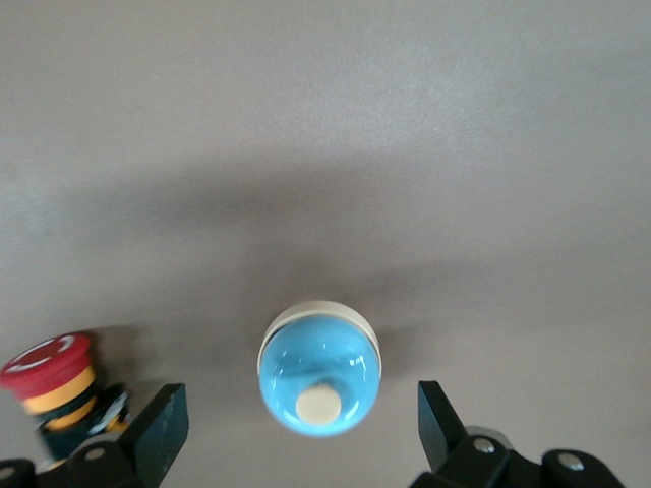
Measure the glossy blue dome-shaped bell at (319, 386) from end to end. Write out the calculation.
True span ~ 6.4 cm
Opposite edges: (319, 301), (319, 436)
Span in pixels = 436 - 301 = 135 px
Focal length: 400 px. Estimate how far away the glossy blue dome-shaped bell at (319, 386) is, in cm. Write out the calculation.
Depth = focal length * true span / span in pixels = 400 * 6.4 / 135 = 19.0 cm
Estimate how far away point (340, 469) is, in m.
0.23
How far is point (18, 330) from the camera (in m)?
0.21
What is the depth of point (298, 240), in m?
0.20
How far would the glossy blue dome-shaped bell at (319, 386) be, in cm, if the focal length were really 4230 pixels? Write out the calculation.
Depth = focal length * true span / span in pixels = 4230 * 6.4 / 135 = 200.5 cm
